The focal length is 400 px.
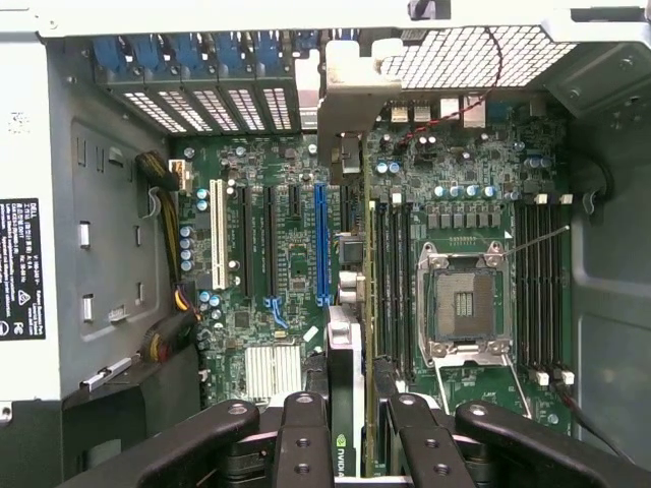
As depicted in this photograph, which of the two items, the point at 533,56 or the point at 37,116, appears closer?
the point at 37,116

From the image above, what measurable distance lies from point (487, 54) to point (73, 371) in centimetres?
28.4

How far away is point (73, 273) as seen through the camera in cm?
19.5

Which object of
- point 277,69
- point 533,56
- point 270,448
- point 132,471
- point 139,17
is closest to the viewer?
point 132,471

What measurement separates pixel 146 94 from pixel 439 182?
222mm

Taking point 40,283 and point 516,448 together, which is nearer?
point 516,448

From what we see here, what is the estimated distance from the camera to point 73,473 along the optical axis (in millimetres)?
185

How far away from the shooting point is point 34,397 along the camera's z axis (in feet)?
0.592

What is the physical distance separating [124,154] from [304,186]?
13.3 centimetres

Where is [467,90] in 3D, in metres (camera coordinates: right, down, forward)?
(0.105, -0.116, 0.292)

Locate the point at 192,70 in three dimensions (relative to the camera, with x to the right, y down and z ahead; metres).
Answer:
(-0.071, -0.096, 0.215)

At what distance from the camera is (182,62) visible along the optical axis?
20.8 cm

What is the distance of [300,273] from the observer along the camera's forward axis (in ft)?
1.068

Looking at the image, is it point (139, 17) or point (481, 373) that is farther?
point (481, 373)

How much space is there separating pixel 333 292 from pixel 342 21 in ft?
0.657

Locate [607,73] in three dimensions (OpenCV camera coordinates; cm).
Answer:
(16.6, -10.3, 23.2)

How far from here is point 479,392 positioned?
0.330 meters

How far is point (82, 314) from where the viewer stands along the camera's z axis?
20.2 cm

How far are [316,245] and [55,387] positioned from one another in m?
0.196

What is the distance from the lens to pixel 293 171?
32.5cm

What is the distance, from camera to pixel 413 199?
12.69 inches

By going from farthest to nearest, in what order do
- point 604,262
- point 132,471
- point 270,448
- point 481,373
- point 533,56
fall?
point 481,373 > point 604,262 > point 533,56 > point 270,448 > point 132,471

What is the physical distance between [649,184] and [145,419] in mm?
336
